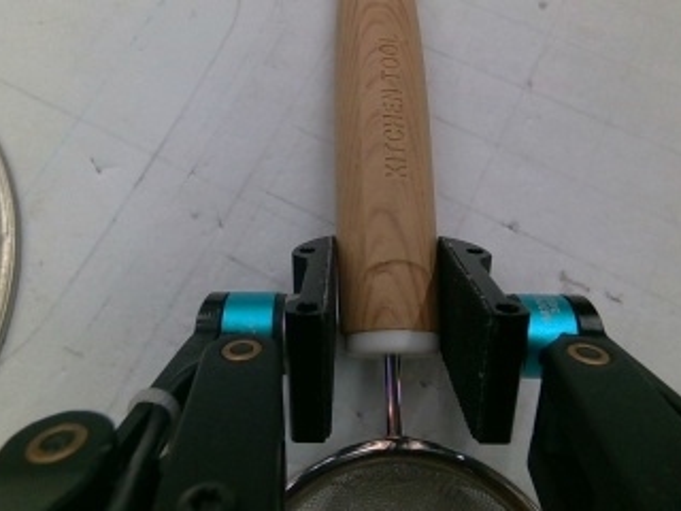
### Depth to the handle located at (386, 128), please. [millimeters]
92 mm.

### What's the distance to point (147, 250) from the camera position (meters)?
0.116 m.

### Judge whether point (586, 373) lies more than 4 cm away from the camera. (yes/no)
Yes.

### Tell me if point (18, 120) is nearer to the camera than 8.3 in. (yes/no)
Yes.

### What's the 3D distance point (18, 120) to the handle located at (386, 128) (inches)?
4.1 in.

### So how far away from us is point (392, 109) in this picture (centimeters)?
9.4 cm.

